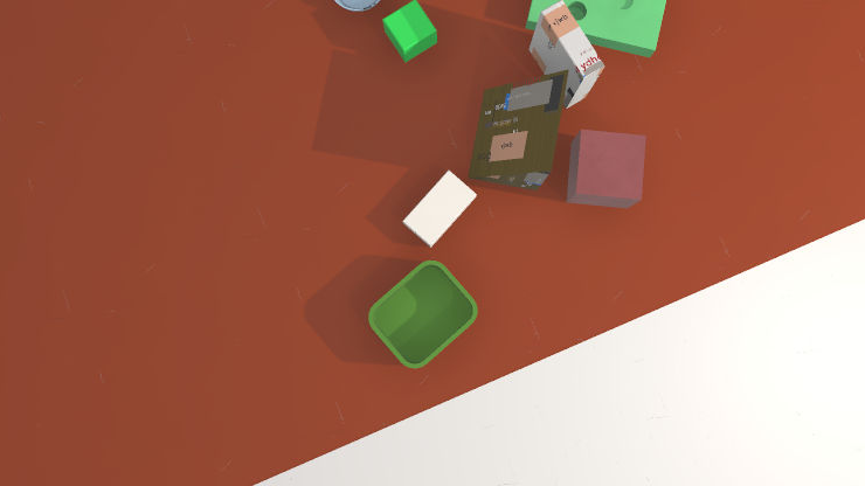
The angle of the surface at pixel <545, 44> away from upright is 0°.
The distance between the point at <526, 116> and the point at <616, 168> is 8.9 cm.
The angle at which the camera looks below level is 85°.
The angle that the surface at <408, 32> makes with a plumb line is 90°.
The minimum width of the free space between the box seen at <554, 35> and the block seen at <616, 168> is 3.3 cm.
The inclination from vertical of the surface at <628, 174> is 90°.
